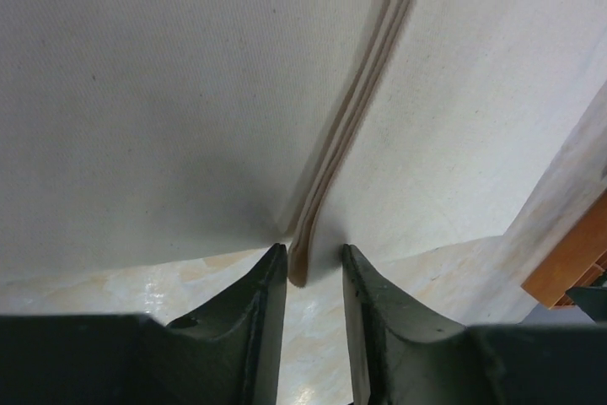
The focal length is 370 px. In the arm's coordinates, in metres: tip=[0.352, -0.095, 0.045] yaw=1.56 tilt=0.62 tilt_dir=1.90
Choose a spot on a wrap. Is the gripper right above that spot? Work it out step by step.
Wrap: at (161, 110)
Going straight down, the gripper lands at: (283, 216)
Gap right in the image ≈ -0.039 m
Gap up in the image ≈ 0.061 m
Image right, in the arm's axes = (cos(yaw), sin(yaw)) = (cos(1.56), sin(1.56)) = (0.011, 1.000)
Image up, in the arm's axes = (-sin(yaw), cos(yaw)) = (-1.000, 0.011)
Move = gap right × image right + gap up × image up = -0.039 × (0.011, 1.000) + 0.061 × (-1.000, 0.011) = (-0.061, -0.038) m
New position = tip + move = (0.352, -0.095) + (-0.061, -0.038) = (0.291, -0.133) m
Distance to move = √((-0.061)² + (-0.038)²) = 0.072 m
Lined up (within 0.02 m)? 0.072 ≥ 0.02, so no
